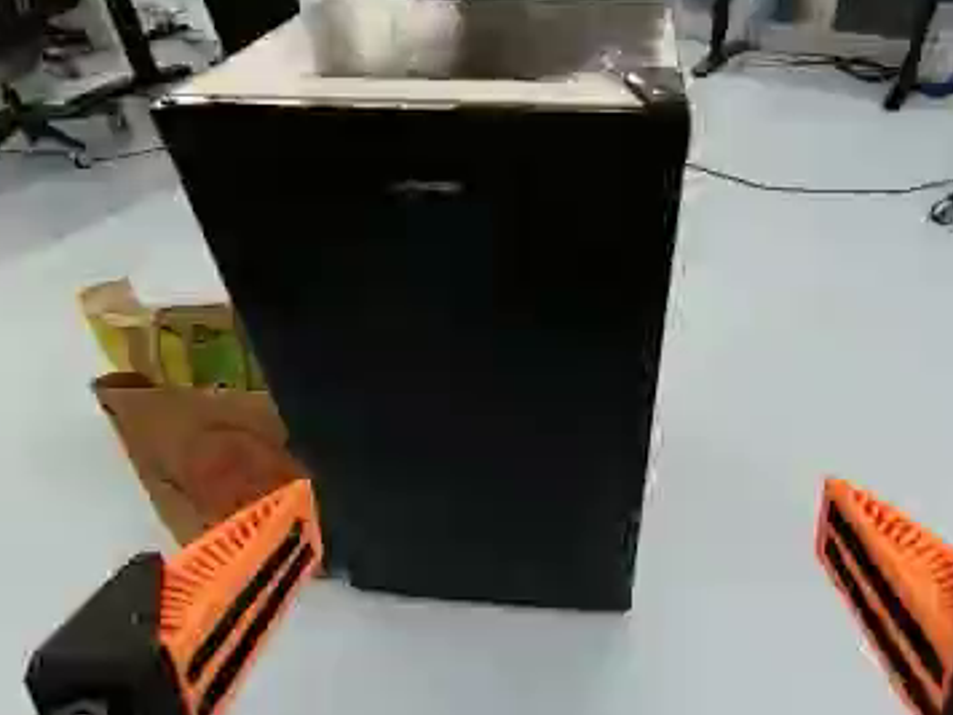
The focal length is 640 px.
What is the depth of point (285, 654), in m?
0.96
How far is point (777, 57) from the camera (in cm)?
321.8
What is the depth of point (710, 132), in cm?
248.3
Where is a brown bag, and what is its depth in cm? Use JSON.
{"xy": [194, 459], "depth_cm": 100.6}
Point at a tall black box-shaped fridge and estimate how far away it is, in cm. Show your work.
Position in the image: (443, 330)
Edges: (221, 273), (667, 308)
Size in pixels = sqrt((667 - 221)**2 + (308 - 273)**2) = 447 px
Real size ~ 44.2 cm
Distance from the camera = focal length * real size / size in pixels = 640 * 44.2 / 447 = 63.3 cm
